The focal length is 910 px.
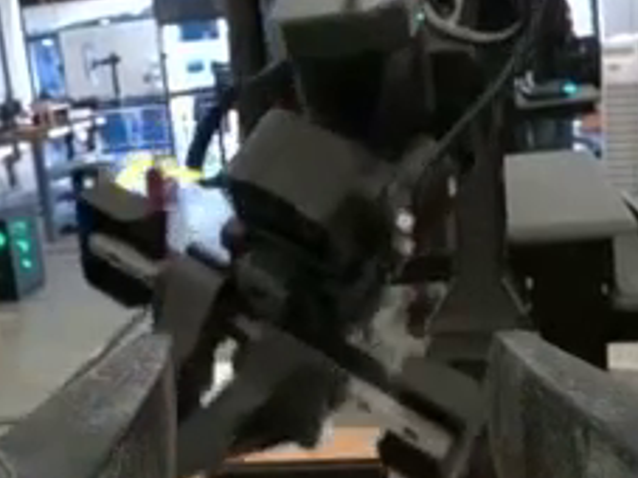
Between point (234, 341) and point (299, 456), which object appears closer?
point (234, 341)

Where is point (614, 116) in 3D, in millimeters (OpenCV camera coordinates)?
(1016, -426, 3236)

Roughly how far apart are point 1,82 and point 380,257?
18.228ft

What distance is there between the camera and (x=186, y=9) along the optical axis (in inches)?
217.92

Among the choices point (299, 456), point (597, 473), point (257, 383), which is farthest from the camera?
point (299, 456)

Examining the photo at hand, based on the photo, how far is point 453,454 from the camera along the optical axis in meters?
0.33

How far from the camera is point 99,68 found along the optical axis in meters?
5.47

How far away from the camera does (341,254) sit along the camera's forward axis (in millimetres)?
330

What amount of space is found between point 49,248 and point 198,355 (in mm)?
5246

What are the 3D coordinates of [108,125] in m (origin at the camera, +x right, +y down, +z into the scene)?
(-1.303, -0.698, 5.501)

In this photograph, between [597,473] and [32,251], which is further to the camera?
[32,251]

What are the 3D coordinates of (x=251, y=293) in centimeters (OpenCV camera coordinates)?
(-2.7, 2.1, 35.1)

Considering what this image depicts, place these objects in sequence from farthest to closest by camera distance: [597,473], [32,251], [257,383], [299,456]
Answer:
[32,251] > [299,456] > [257,383] > [597,473]

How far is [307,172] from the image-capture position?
0.33 meters

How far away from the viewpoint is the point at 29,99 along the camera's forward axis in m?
5.43

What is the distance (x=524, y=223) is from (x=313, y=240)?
2.402 feet

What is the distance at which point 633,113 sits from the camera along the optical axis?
3.21m

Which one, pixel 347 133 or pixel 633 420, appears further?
pixel 347 133

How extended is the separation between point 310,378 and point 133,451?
258mm

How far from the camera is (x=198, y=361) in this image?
0.34 m

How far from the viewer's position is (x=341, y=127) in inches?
14.39

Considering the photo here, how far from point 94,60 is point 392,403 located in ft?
17.86

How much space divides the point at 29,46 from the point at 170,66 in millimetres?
861
